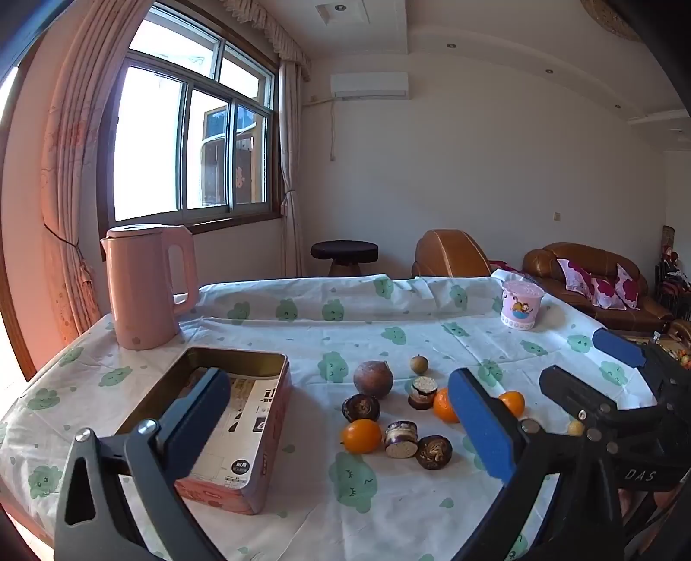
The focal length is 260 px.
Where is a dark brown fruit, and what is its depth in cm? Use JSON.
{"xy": [361, 406], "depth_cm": 27.2}
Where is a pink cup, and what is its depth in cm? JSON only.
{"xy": [521, 297], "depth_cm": 44.8}
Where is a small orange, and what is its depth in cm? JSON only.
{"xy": [361, 437], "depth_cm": 22.5}
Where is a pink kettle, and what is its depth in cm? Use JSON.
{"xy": [145, 308], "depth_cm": 37.7}
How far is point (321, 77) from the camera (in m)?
2.149
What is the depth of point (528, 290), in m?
0.467
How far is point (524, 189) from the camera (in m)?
2.076
